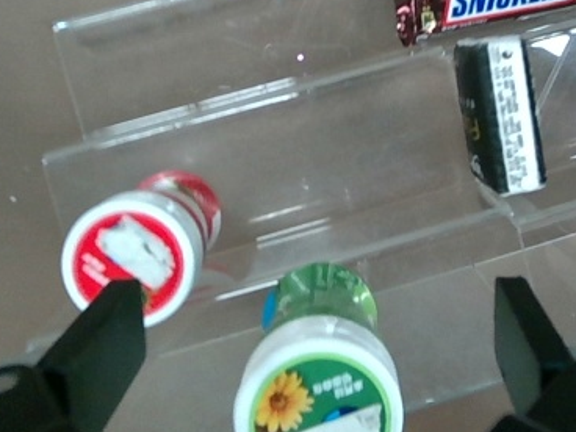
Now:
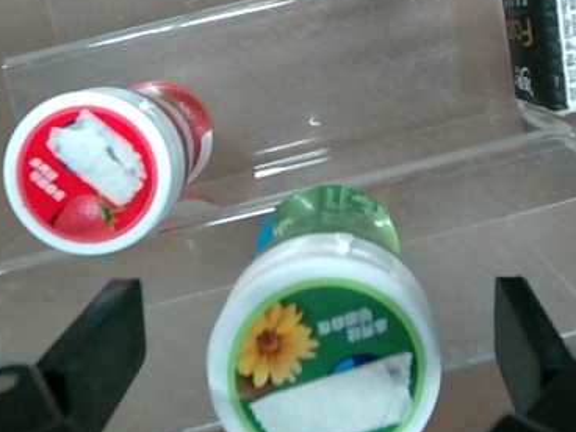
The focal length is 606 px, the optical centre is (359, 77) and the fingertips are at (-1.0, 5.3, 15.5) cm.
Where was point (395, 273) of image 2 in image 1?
[368, 344]
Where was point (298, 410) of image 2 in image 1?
out of view
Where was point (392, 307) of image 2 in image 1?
[365, 372]
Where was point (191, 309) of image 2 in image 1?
[211, 362]
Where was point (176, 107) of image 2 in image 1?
[191, 197]
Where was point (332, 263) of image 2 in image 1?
[322, 342]
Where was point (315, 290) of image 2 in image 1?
[310, 362]
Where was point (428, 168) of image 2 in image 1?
[398, 244]
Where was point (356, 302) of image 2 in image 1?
[339, 369]
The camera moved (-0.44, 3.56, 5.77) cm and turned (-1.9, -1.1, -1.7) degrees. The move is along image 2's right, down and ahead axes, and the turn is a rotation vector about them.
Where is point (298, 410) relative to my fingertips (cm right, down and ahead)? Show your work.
Match in image 1: out of view, so can't triangulate
Depth by eye ≈ 13.6 cm
Right of the camera = (x - centre x) · depth / focal length = (298 - 359) · 13.6 / 606 = -1.4 cm
Down from the camera = (y - centre y) · depth / focal length = (410 - 77) · 13.6 / 606 = 7.5 cm
Offset = (right, down, depth) - fingertips = (-1.4, 7.5, 13.6) - (-1.0, 5.3, 15.5) = (-0.4, 2.2, -1.9) cm
If I closed now, would that point be between the fingertips? no
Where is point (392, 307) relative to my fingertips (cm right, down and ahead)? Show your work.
Match in image 1: (365, 372)
Lens distortion: small
Without the rotation = (365, 372) rotated by (1.9, 1.1, 1.7) degrees = (368, 348)
Disparity in y = 348 - 307 = 41 px
Pixels from centre = 348 - 77 = 271 px
Depth = (focal length · move down - pixels from centre · move ahead) / disparity = (606 · 3.56 - 271 · 5.77) / 41 = (2157.36 - 1563.67) / 41 = 593.69 / 41 = 14.5 cm
Right of the camera = (x - centre x) · depth / focal length = (392 - 359) · 14.5 / 606 = 0.8 cm
Down from the camera = (y - centre y) · depth / focal length = (307 - 77) · 14.5 / 606 = 5.5 cm
Offset = (right, down, depth) - fingertips = (0.8, 5.5, 14.5) - (-1.0, 5.3, 15.5) = (1.8, 0.2, -1.0) cm
If I closed now, would that point be between the fingertips? yes
